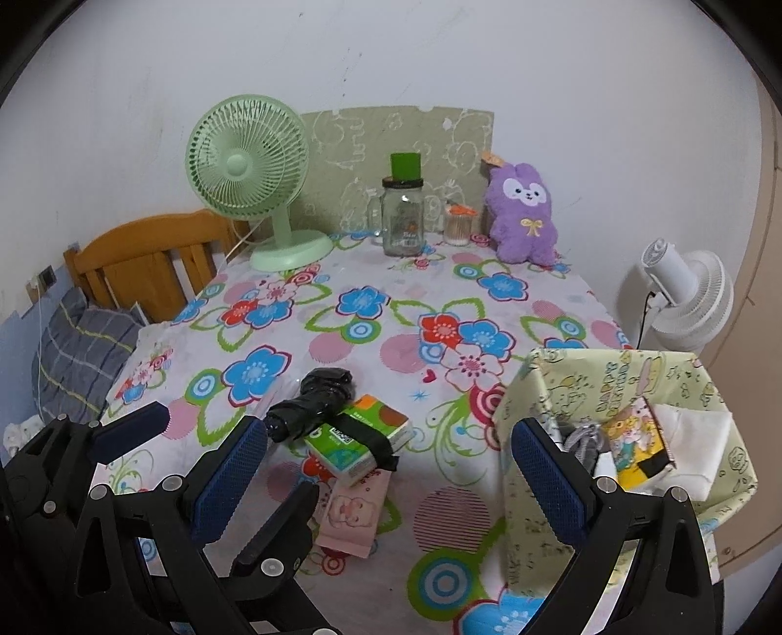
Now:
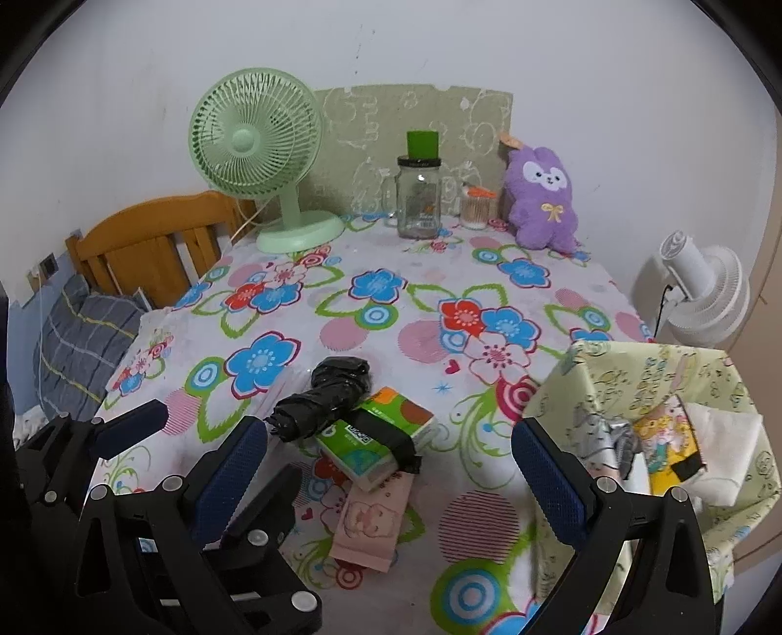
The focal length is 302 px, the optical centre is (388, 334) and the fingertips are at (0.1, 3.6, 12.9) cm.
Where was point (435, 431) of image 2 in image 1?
[411, 433]
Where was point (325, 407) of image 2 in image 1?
[311, 411]
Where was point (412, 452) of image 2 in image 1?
[390, 451]
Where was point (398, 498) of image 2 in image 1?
[377, 493]
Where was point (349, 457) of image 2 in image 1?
[333, 456]
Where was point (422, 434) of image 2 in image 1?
[398, 436]
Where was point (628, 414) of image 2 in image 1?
[596, 416]
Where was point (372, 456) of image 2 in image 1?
[352, 454]
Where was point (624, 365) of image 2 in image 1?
[583, 370]
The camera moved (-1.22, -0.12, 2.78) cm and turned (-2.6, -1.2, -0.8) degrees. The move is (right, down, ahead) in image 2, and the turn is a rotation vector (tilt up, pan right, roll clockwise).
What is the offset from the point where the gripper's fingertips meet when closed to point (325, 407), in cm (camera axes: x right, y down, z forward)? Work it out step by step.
Match in image 1: (311, 411)
Lens distortion: too large to triangulate
Depth by eye ~ 19.2 cm
Right of the camera ~ -4.1 cm
Down from the camera ~ 4.8 cm
From the fingertips = (right, down, depth) - fingertips = (-4.1, 4.8, 19.2) - (0.1, 3.6, 12.9) = (-4.2, 1.2, 6.3) cm
If I closed now, would that point be between the fingertips? no
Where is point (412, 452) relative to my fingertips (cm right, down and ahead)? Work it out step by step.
Match in image 1: (390, 451)
Lens distortion: too large to triangulate
Depth by eye ~ 20.0 cm
Right of the camera ~ 1.7 cm
Down from the camera ~ 8.2 cm
From the fingertips = (right, down, depth) - fingertips = (1.7, 8.2, 20.0) - (0.1, 3.6, 12.9) = (1.6, 4.6, 7.1) cm
If I closed now, would that point be between the fingertips? no
